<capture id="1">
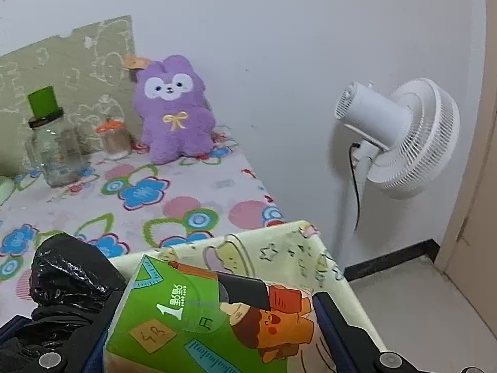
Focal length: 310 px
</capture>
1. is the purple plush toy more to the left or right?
left
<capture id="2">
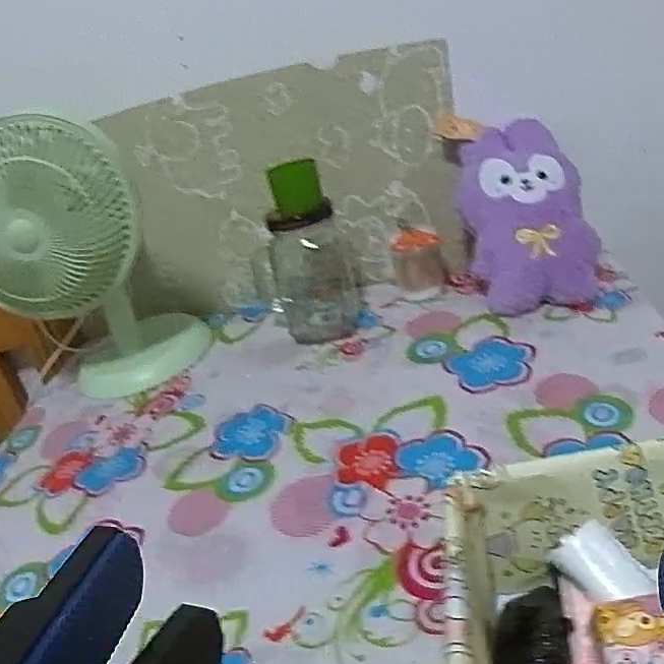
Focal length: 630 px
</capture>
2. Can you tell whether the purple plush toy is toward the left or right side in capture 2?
right
